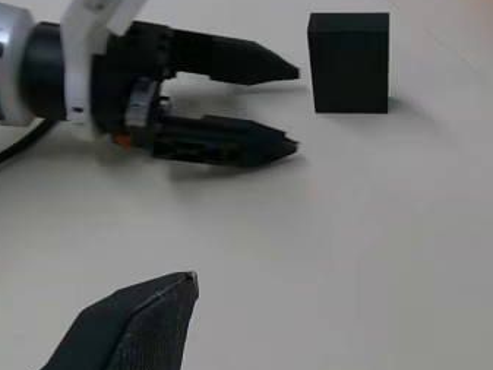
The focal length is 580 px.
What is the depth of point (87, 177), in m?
0.317
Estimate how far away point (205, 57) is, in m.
0.342
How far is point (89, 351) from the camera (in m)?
0.069
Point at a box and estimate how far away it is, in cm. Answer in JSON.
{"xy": [351, 62], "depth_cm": 32.0}
